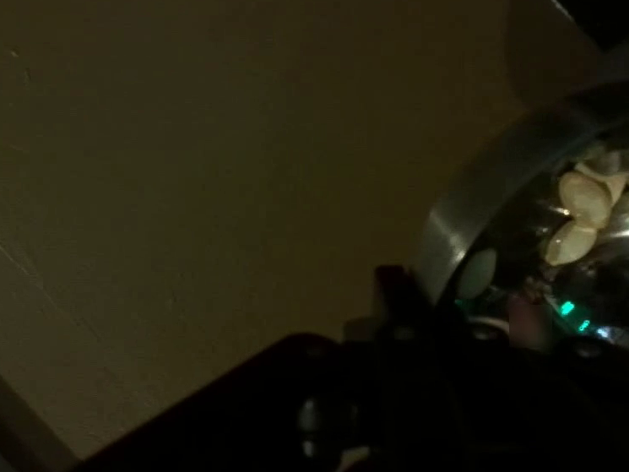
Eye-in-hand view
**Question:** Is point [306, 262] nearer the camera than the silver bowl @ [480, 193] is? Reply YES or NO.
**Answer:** NO

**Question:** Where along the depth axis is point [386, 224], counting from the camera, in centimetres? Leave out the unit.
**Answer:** 46.1

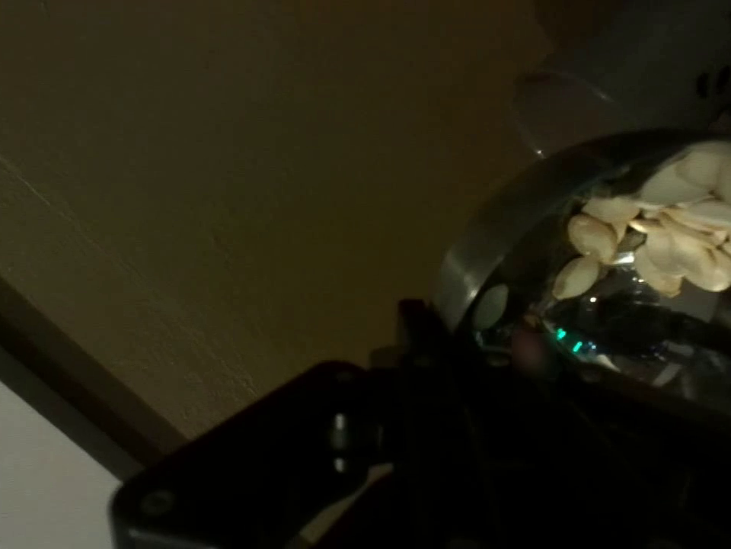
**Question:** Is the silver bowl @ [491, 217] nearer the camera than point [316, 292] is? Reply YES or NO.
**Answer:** YES

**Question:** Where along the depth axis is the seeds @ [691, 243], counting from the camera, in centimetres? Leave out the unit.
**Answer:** 16.3

